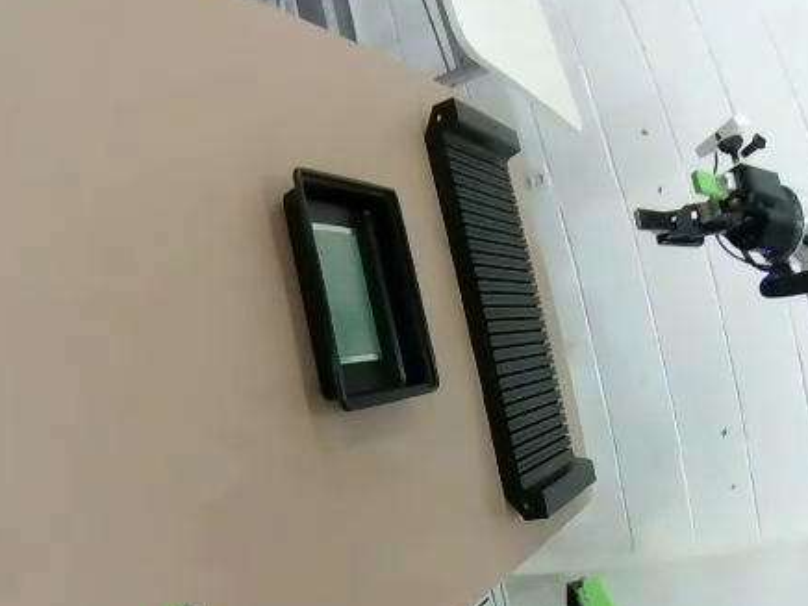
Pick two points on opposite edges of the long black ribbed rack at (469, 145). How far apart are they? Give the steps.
Actual size: about 47.4 cm
Edges: (461, 102), (555, 510)
Size in the image = sqrt((555 - 461)^2 + (510 - 102)^2) = 419 px
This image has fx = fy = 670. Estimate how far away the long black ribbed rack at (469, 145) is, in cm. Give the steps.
Depth = focal length * actual size / size in the image = 670 * 47.4 / 419 = 75.8 cm
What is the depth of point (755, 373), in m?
1.622
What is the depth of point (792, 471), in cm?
158.6
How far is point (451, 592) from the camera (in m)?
0.607
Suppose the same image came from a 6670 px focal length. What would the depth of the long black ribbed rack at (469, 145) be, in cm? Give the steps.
Depth = focal length * actual size / size in the image = 6670 * 47.4 / 419 = 754.6 cm
